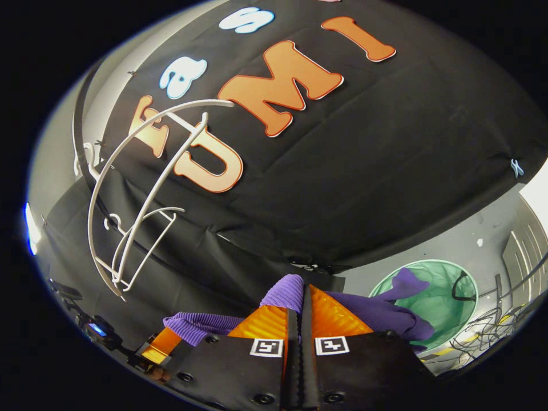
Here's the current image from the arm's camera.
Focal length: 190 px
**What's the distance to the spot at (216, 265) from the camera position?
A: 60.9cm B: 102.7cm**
B

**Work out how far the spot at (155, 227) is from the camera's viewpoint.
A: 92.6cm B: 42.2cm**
A

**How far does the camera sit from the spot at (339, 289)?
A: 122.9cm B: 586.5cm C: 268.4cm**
A

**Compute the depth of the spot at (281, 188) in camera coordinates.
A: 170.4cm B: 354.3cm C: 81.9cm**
C

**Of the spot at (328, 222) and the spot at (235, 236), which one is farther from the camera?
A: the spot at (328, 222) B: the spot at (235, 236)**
B

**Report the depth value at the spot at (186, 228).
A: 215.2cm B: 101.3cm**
B

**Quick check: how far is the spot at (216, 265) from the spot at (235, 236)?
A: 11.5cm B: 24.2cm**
B

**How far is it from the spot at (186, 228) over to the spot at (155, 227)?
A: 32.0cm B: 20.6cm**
B

